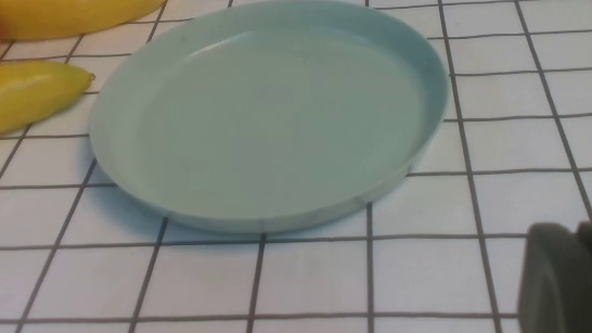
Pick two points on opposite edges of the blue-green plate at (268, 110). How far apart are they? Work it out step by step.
Real size ≈ 18.8 cm
Opposite edges: (91, 144), (448, 89)
Apparent size = √((448 − 91)² + (144 − 89)²) = 361 px
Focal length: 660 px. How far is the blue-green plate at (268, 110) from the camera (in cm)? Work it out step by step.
Distance = focal length × real size ÷ apparent size = 660 × 18.8 ÷ 361 = 34.4 cm
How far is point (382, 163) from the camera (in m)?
0.331
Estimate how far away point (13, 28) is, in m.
0.447
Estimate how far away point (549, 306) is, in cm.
7.8
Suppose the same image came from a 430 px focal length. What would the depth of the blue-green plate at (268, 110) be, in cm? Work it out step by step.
Distance = focal length × real size ÷ apparent size = 430 × 18.8 ÷ 361 = 22.4 cm
